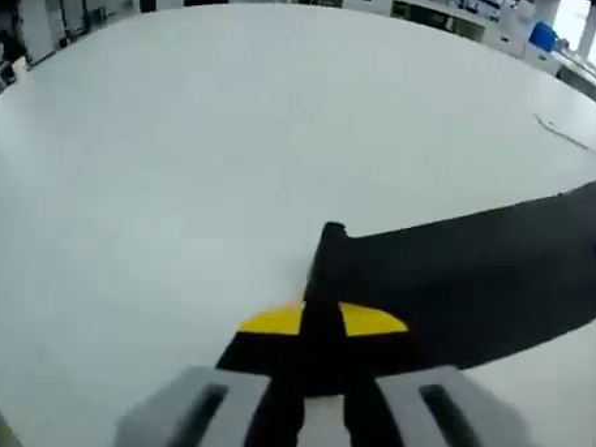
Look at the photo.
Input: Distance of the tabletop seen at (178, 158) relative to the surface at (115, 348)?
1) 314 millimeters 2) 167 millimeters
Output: 2
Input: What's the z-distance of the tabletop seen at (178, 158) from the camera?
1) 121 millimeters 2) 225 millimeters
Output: 2
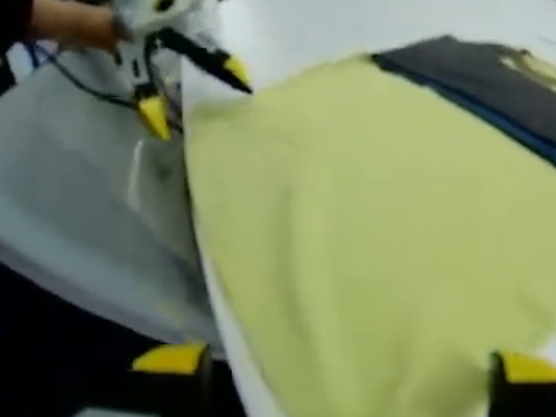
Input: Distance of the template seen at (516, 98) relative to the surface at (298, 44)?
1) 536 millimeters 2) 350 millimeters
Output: 2
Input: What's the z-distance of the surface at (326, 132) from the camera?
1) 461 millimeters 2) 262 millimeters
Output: 2
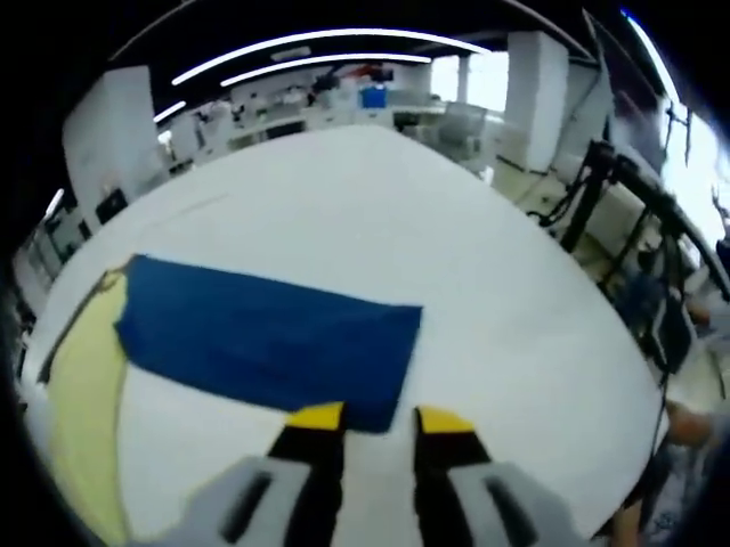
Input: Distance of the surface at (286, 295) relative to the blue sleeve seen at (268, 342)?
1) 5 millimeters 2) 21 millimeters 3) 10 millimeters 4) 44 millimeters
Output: 4
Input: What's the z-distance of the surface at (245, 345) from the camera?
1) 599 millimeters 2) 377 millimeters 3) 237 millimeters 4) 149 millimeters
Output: 4
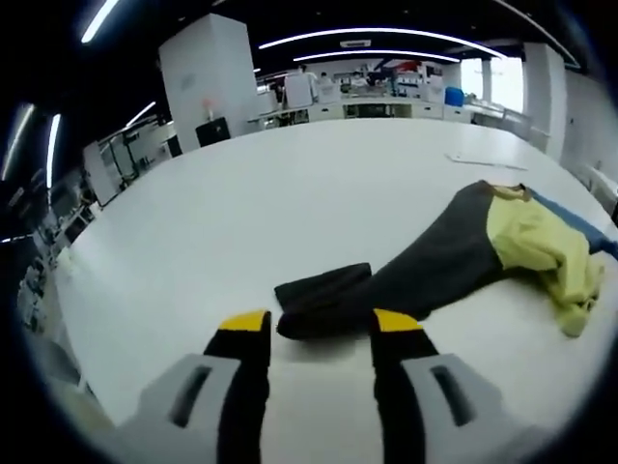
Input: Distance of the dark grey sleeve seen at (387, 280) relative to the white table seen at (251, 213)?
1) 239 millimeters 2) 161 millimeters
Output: 1
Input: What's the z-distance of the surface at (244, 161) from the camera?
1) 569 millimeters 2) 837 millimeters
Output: 1
